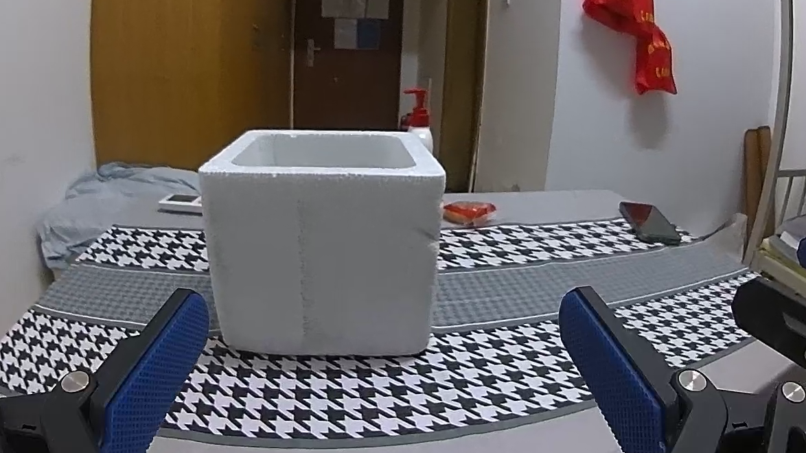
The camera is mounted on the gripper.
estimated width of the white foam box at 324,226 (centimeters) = 17.3
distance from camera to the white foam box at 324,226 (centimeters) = 29.8
